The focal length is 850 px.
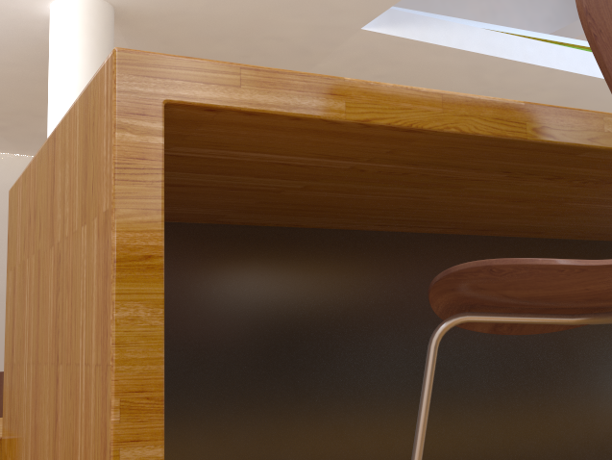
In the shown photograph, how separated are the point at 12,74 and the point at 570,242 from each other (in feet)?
19.9

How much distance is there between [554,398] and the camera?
1.89 metres

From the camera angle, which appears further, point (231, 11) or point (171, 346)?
point (231, 11)

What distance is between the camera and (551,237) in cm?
193

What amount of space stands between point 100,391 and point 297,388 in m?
0.86

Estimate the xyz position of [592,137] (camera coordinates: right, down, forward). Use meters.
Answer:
(0.35, -0.11, 1.05)

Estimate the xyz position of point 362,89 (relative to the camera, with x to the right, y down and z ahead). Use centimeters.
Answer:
(6, -15, 91)

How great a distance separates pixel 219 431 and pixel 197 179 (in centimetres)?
57

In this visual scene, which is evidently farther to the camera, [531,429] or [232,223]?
[531,429]

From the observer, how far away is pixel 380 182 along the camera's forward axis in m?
1.24

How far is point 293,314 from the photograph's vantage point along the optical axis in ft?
5.38

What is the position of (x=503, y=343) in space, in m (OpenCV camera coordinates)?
(0.43, 0.24, 1.85)

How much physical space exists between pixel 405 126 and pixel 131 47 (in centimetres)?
595

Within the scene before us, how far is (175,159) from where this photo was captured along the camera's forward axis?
41.5 inches

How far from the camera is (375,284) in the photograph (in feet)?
5.67

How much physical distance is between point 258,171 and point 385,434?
0.77 m

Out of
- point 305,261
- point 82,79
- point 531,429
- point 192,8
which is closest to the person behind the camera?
point 305,261

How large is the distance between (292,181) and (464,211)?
44cm

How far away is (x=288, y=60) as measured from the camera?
702 centimetres

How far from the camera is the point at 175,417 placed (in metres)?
1.51

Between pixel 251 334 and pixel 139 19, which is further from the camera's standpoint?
pixel 139 19

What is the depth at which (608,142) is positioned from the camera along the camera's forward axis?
3.49 feet

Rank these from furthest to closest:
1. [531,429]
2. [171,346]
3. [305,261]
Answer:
[531,429] > [305,261] > [171,346]
